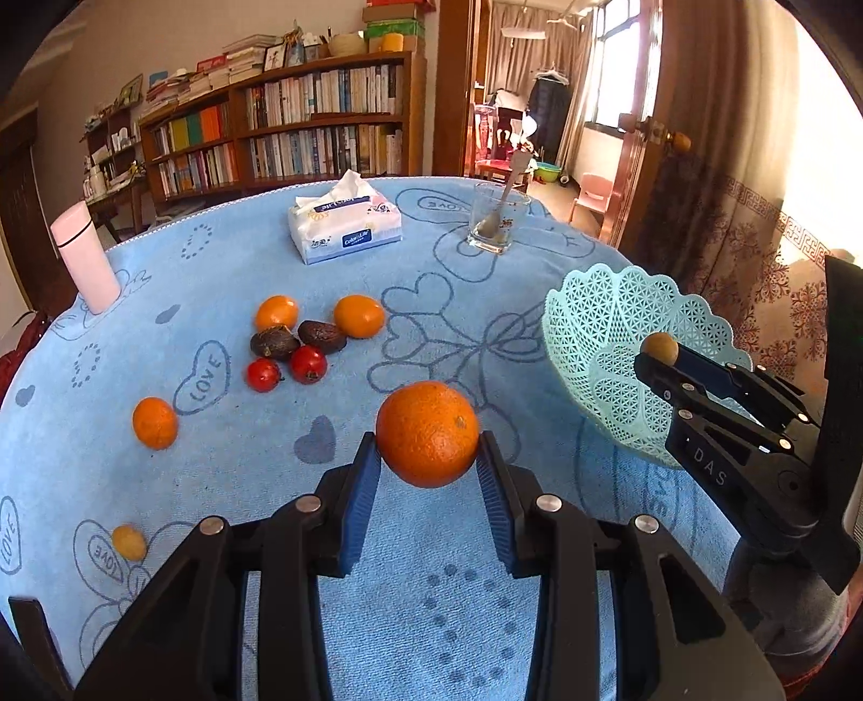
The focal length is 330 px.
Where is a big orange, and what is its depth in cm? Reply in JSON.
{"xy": [426, 429], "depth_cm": 10.3}
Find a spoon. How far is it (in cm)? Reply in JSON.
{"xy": [490, 225], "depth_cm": 37.6}
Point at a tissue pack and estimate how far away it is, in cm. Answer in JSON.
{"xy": [351, 217], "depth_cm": 35.3}
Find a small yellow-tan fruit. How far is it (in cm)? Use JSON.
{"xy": [661, 346], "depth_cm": 16.7}
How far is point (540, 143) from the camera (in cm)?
361.6
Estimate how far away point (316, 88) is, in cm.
94.8
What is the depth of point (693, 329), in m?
0.255
